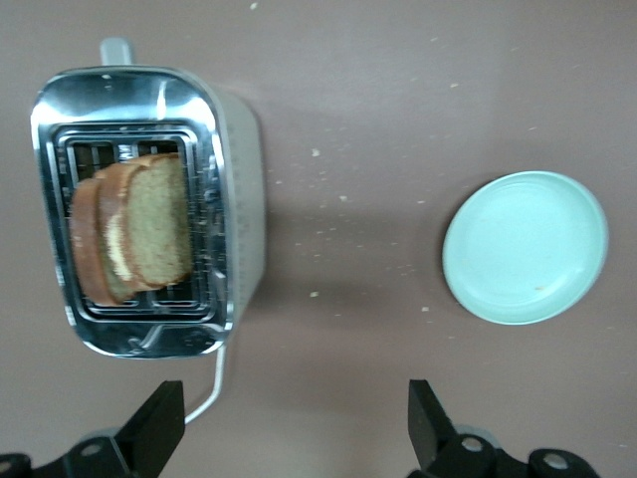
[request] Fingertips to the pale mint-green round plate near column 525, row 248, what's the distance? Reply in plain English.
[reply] The distance separating the pale mint-green round plate near column 525, row 248 from the fingertips is 434 millimetres.
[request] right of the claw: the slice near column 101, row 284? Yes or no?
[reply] no
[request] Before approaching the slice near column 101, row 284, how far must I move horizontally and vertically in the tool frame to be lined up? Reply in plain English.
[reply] Aligning the claw with the slice near column 101, row 284 in the end effector's frame takes 153 millimetres left and 21 millimetres up.
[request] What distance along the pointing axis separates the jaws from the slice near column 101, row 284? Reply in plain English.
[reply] The remaining forward travel before the fingers are even with the slice near column 101, row 284 is 121 millimetres.
